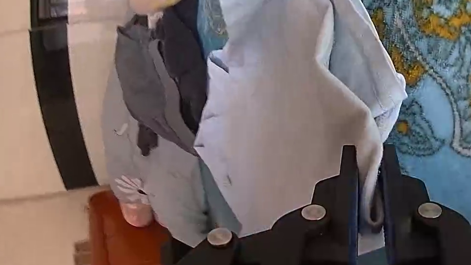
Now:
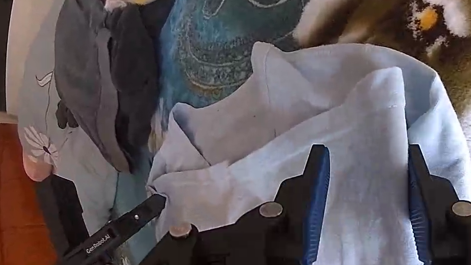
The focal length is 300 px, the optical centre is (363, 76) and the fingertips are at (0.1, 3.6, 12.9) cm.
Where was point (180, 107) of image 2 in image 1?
[215, 53]
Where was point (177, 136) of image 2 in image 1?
[214, 71]
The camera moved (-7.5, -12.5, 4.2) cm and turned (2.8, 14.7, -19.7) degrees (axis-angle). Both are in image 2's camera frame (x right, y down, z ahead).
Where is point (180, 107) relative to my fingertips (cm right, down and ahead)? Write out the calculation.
In image 1: (215, 53)
Lens distortion: too large to triangulate
Depth by eye: about 26.1 cm
Right of the camera: about -18.4 cm
Down from the camera: about 3.2 cm
From the fingertips = (right, down, depth) - fingertips = (-18.4, 3.2, 26.1) - (0.1, 3.6, 12.9) = (-18.5, -0.4, 13.2) cm
Would the fingertips close on that exact spot? no
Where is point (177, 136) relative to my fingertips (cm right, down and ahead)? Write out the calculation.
In image 1: (214, 71)
Lens distortion: too large to triangulate
Depth by eye: about 25.2 cm
Right of the camera: about -18.4 cm
Down from the camera: about 6.0 cm
From the fingertips = (right, down, depth) - fingertips = (-18.4, 6.0, 25.2) - (0.1, 3.6, 12.9) = (-18.5, 2.4, 12.3) cm
Would the fingertips close on that exact spot? no
